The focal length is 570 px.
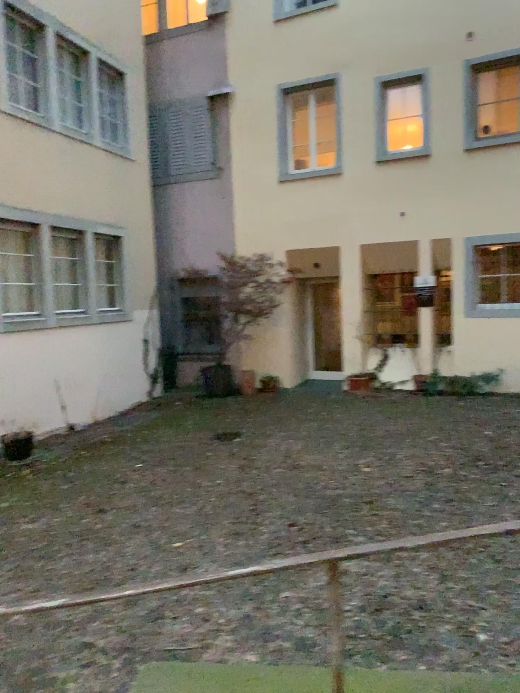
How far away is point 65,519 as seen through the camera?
4648 millimetres

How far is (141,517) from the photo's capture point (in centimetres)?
468

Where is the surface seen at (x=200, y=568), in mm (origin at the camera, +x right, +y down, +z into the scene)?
(-382, 1501, 3752)

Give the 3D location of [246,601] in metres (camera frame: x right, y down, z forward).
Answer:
(-0.07, 1.52, 3.34)

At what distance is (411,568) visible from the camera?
351 cm

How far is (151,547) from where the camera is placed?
4.13 m

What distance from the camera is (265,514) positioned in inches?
183

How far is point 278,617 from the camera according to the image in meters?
3.07

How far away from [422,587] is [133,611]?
5.45 feet

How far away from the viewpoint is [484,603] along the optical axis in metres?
3.08

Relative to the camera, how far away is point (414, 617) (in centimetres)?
295

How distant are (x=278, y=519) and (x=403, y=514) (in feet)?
3.17

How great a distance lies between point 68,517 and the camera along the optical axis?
470 cm

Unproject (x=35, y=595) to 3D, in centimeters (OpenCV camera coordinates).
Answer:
(-135, 156, 348)
